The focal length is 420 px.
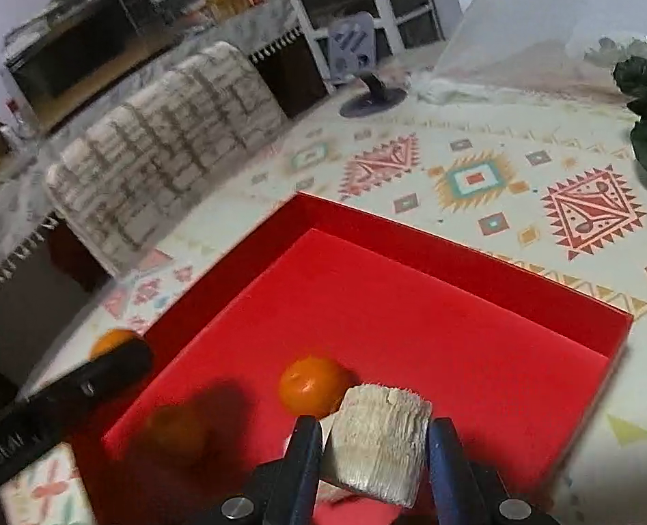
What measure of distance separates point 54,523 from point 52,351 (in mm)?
203

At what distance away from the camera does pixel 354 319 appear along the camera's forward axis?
0.238 metres

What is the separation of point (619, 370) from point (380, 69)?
1.770ft

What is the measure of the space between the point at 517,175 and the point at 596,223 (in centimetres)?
7.7

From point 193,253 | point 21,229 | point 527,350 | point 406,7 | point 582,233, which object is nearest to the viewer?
point 527,350

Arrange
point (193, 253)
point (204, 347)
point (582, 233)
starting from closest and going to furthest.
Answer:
point (582, 233) < point (204, 347) < point (193, 253)

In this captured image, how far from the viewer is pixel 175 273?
363 mm

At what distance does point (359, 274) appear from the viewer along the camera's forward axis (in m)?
0.263

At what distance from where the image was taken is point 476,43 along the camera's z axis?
38.9 cm

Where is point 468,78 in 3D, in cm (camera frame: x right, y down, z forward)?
(14.9, -20.4, 40.4)

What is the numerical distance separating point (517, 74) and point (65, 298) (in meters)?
1.652

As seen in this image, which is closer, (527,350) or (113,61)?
(527,350)

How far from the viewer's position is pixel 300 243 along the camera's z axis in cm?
31.1

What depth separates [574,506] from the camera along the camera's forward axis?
0.123 meters

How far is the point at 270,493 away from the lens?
8.1 cm

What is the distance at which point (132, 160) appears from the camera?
1.903 ft

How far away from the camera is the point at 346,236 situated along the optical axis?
28.7 cm

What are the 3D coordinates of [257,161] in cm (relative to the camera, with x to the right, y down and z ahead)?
(-7.6, -11.6, 46.9)

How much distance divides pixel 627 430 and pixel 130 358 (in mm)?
218

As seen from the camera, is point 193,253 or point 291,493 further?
point 193,253

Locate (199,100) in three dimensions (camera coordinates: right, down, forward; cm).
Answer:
(-20.6, -26.9, 63.4)

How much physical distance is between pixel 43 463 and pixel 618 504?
385 millimetres

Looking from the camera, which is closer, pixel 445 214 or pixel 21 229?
pixel 445 214
